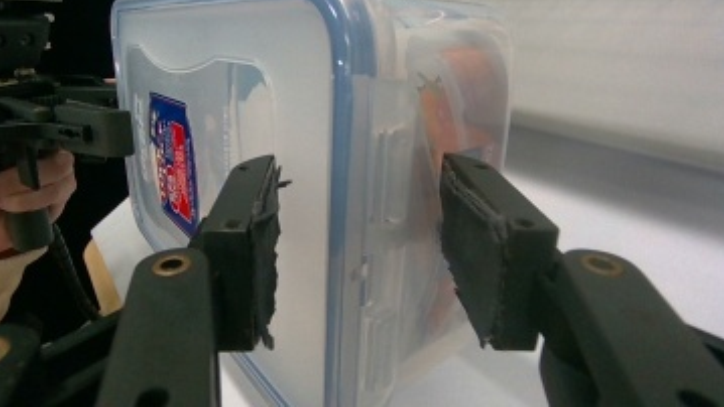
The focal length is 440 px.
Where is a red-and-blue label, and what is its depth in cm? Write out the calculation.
Pixel: (170, 119)
Opposite edges: (166, 97), (183, 231)
Span in the image = √((183 - 166)² + (231 - 97)²) = 135 px
Actual span ≈ 6.6 cm
Depth = focal length × actual span / span in the image = 440 × 6.6 / 135 = 21.5 cm
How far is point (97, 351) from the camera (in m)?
0.061
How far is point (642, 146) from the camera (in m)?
0.251
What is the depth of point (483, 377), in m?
0.215
